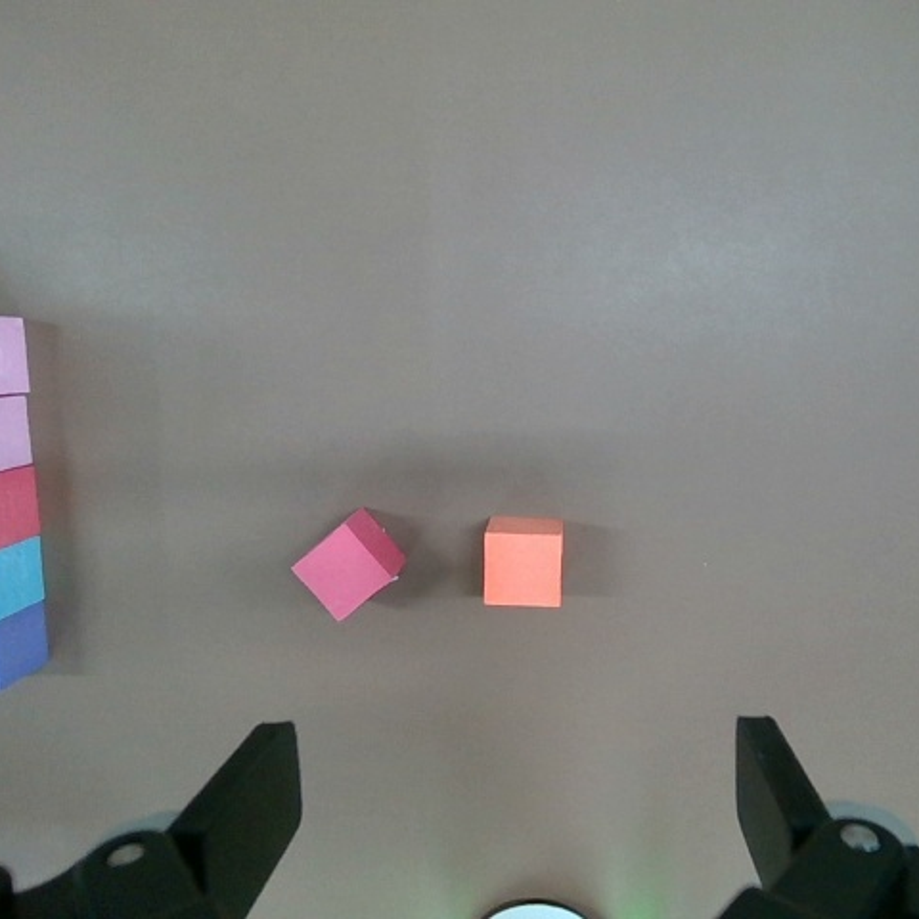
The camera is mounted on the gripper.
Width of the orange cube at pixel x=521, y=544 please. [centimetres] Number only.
6.1
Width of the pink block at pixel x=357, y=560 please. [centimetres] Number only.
7.5
